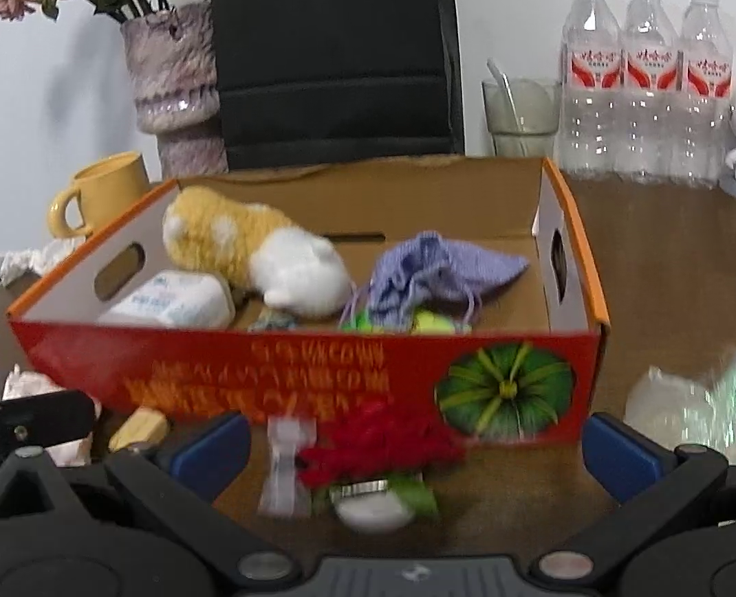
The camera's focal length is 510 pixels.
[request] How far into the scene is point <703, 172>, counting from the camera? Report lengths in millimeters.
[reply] Maybe 471 millimeters.
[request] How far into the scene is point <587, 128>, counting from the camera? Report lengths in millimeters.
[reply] Maybe 485 millimeters.
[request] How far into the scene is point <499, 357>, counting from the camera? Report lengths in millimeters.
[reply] Maybe 195 millimeters.
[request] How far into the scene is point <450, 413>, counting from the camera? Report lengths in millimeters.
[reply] Maybe 217 millimeters.
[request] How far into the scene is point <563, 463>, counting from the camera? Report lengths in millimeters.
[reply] Maybe 214 millimeters.
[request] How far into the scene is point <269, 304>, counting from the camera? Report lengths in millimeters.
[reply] Maybe 309 millimeters.
